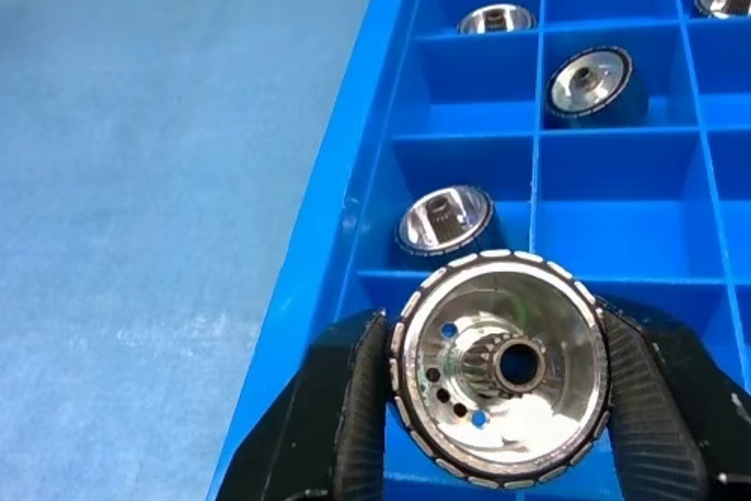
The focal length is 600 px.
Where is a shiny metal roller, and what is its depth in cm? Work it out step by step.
Position in the image: (499, 417)
Edges: (499, 251), (499, 486)
Span in the image = 486 - 251 = 235 px
Actual span ≈ 3.8 cm
Distance from the camera = focal length · actual span / span in the image = 600 · 3.8 / 235 = 9.7 cm
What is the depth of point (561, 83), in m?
0.21
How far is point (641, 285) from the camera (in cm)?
15.6
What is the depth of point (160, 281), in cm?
25.9
